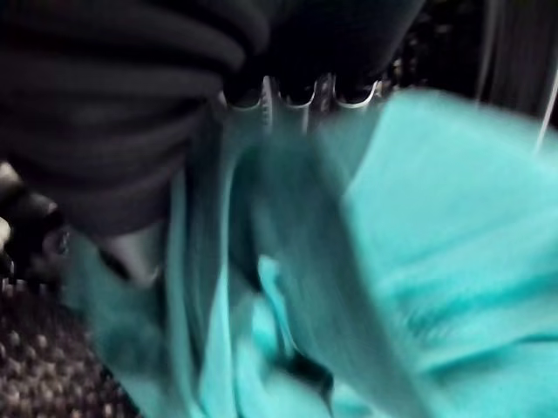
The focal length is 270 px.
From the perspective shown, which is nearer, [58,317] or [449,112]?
[449,112]

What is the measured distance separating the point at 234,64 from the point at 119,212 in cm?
4.9

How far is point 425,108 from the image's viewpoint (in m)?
0.074

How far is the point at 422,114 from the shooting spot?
0.074 m

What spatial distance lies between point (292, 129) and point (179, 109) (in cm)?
3.2

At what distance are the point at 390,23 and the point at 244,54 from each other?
1.08 inches

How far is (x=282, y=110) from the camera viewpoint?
7.9cm

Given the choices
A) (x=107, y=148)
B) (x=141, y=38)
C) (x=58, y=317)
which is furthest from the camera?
(x=58, y=317)

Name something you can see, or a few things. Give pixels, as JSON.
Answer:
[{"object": "teal laundry", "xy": [419, 261]}]

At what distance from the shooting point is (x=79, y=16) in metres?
0.039

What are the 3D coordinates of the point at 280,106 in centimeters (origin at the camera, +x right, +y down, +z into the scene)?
(0.4, -3.3, 7.8)

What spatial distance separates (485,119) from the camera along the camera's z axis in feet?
0.251

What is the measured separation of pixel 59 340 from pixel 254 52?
12.1cm

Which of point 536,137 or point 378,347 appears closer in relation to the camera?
point 378,347

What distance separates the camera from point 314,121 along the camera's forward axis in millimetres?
78

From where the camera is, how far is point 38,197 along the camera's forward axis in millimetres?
115

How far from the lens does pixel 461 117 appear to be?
76 millimetres

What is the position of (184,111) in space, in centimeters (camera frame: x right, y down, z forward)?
(-1.8, -2.5, 6.2)
